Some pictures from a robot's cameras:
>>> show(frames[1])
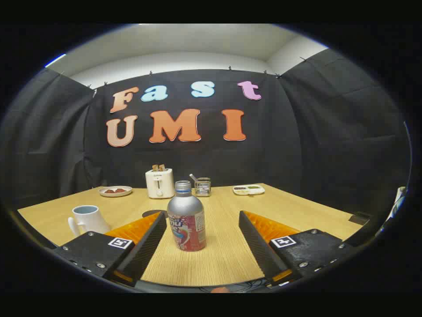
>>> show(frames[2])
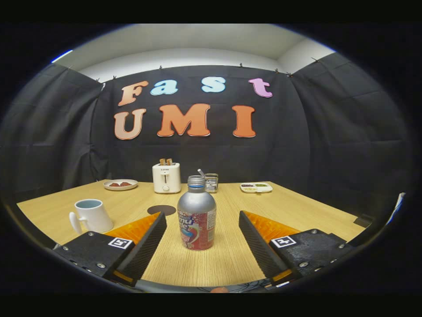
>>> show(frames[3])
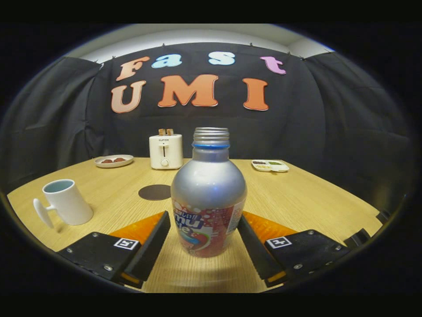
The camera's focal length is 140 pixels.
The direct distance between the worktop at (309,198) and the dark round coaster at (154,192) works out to 42.7 cm.
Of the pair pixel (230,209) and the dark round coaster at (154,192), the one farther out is the dark round coaster at (154,192).
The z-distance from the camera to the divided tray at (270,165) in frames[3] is 60.9 cm.
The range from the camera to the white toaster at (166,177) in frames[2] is 64.5 cm.
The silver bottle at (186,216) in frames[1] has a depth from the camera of 21.9 cm.
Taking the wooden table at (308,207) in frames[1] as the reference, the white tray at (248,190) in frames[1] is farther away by 31.8 cm.
